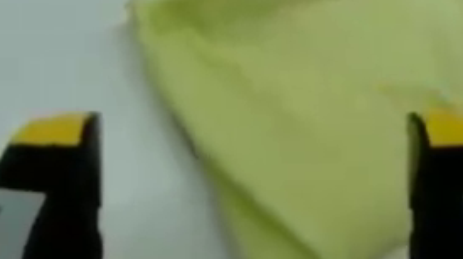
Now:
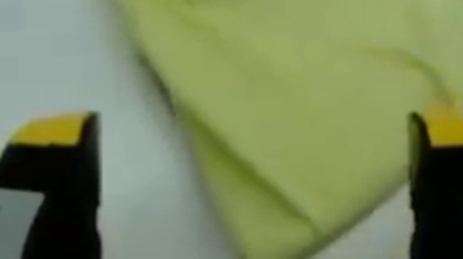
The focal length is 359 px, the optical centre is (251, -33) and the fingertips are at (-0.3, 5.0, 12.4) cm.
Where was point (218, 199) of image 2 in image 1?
[243, 252]
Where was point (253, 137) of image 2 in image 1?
[277, 185]
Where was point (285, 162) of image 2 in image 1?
[307, 210]
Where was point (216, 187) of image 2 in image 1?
[242, 242]
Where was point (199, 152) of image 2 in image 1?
[224, 203]
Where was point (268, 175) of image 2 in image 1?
[291, 225]
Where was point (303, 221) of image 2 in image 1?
out of view
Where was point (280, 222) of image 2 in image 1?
out of view
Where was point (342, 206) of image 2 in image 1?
[360, 249]
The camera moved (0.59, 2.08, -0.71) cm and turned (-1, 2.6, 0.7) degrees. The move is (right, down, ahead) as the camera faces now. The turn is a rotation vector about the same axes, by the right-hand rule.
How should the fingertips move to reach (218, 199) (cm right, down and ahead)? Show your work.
In image 1: (243, 252)
Lens distortion: too large to triangulate
Depth ≈ 13.6 cm
Right of the camera ≈ -1.5 cm
Down from the camera ≈ 10.4 cm
Offset = (right, down, depth) - fingertips = (-1.5, 10.4, 13.6) - (-0.3, 5.0, 12.4) = (-1.2, 5.4, 1.2) cm
Between the fingers? no
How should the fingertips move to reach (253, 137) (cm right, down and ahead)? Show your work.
In image 1: (277, 185)
Lens distortion: too large to triangulate
Depth ≈ 16.2 cm
Right of the camera ≈ 0.1 cm
Down from the camera ≈ 8.4 cm
Offset = (right, down, depth) - fingertips = (0.1, 8.4, 16.2) - (-0.3, 5.0, 12.4) = (0.4, 3.4, 3.8) cm
Between the fingers? no
